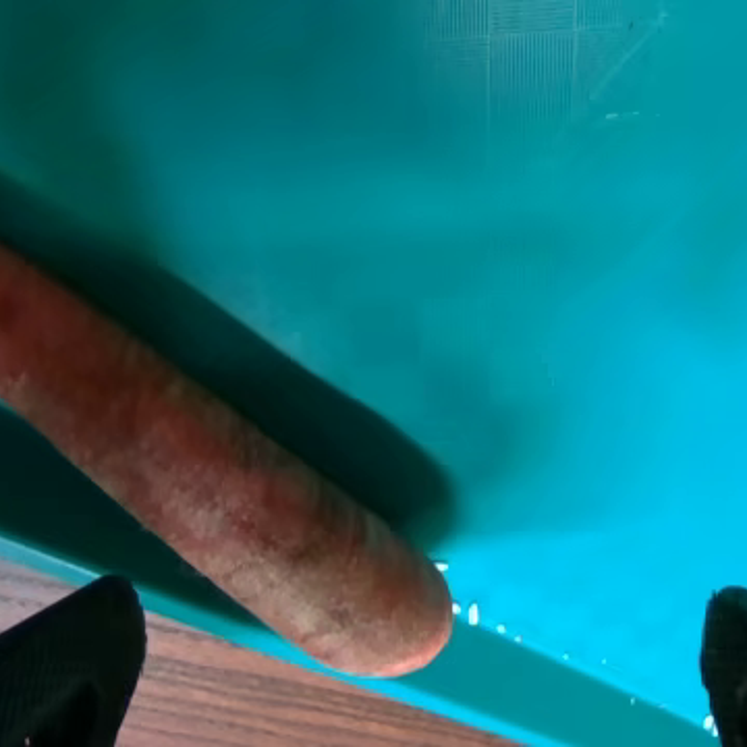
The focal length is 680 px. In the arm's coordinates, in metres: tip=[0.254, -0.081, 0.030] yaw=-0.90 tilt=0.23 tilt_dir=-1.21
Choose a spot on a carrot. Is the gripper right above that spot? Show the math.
Carrot: at (250, 515)
Where the gripper would land: (376, 448)
Gap right in the picture ≈ -0.023 m
Gap up in the picture ≈ 0.007 m (measured in the arm's xy plane; from this camera angle, the point appears below the landing spot)
Picture right, in the arm's axes = (cos(yaw), sin(yaw)) = (cos(-0.90), sin(-0.90)) = (0.622, -0.783)
Picture up, in the arm's axes = (-sin(yaw), cos(yaw)) = (0.783, 0.622)
Move = gap right · picture right + gap up · picture up = -0.023 · (0.622, -0.783) + 0.007 · (0.783, 0.622) = (-0.009, 0.022) m
New position = tip + move = (0.254, -0.081) + (-0.009, 0.022) = (0.245, -0.059) m
Length of the move = √((-0.009)² + 0.022²) = 0.024 m
Lined up (within 0.02 m)? 0.024 ≥ 0.02, so no
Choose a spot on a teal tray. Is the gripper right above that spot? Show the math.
Teal tray: at (619, 262)
Where the gripper would land: (376, 448)
Gap right in the picture ≈ 0.044 m
Gap up in the picture ≈ 0.036 m
Picture right, in the arm's axes = (cos(yaw), sin(yaw)) = (cos(-0.90), sin(-0.90)) = (0.622, -0.783)
Picture up, in the arm's axes = (-sin(yaw), cos(yaw)) = (0.783, 0.622)
Move = gap right · picture right + gap up · picture up = 0.044 · (0.622, -0.783) + 0.036 · (0.783, 0.622) = (0.056, -0.012) m
New position = tip + move = (0.254, -0.081) + (0.056, -0.012) = (0.310, -0.093) m
Length of the move = √(0.056² + (-0.012)²) = 0.057 m
Lined up (within 0.02 m)? 0.057 ≥ 0.02, so no
